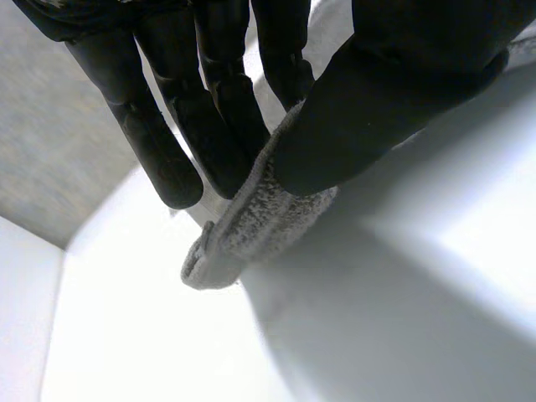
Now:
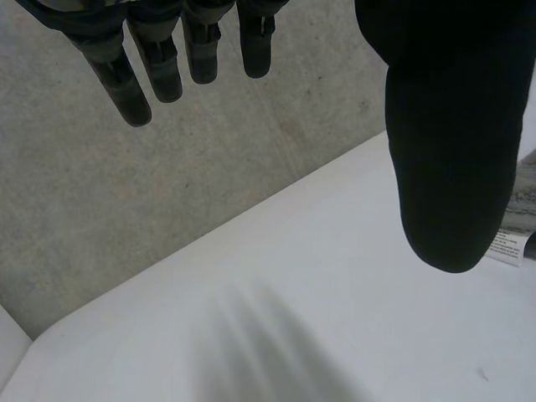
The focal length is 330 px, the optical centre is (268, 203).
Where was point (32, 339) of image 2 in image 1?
[63, 249]
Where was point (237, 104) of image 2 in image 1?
out of view
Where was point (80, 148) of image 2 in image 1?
[26, 73]
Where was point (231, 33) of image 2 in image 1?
out of view
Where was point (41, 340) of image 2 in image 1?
[71, 247]
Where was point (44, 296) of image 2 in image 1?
[58, 215]
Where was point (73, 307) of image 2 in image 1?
[85, 217]
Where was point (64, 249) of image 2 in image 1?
[55, 172]
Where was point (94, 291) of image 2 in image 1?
[97, 200]
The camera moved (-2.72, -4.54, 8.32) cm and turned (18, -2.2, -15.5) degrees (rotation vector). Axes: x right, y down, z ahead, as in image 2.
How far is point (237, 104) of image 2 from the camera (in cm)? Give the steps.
In image 1: out of view, so can't triangulate
Depth by eye ≈ 63.0 cm
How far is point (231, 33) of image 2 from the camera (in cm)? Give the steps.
In image 1: out of view, so can't triangulate
Depth by eye ≈ 60.7 cm
